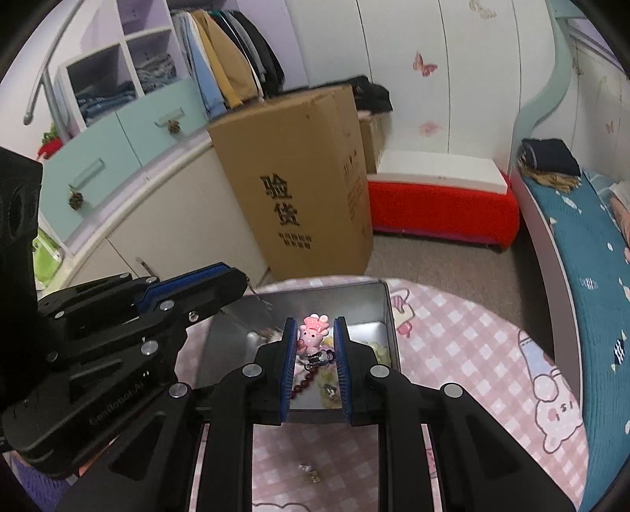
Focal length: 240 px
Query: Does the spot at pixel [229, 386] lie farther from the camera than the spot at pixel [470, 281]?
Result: no
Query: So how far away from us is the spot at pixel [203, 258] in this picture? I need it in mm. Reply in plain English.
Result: The photo places the spot at pixel [203, 258] at a depth of 844 mm.
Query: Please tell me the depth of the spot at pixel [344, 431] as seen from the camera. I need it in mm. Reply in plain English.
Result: The depth of the spot at pixel [344, 431] is 163 mm.
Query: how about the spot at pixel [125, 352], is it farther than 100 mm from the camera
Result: no
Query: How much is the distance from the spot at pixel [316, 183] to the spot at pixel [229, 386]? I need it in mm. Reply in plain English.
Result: The real-world distance between the spot at pixel [316, 183] and the spot at pixel [229, 386] is approximately 735 mm.
